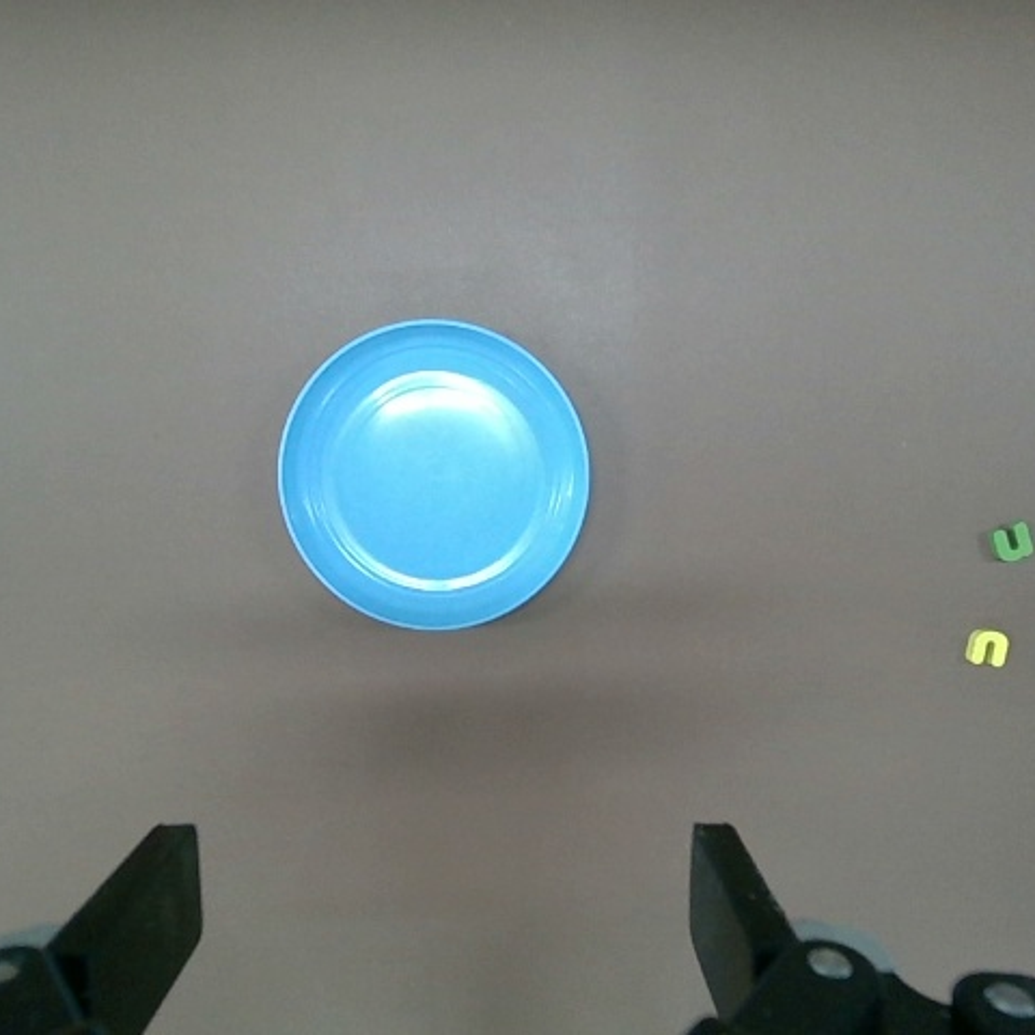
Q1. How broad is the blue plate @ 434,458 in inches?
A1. 8 inches

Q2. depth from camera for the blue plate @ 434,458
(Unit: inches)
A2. 22 inches

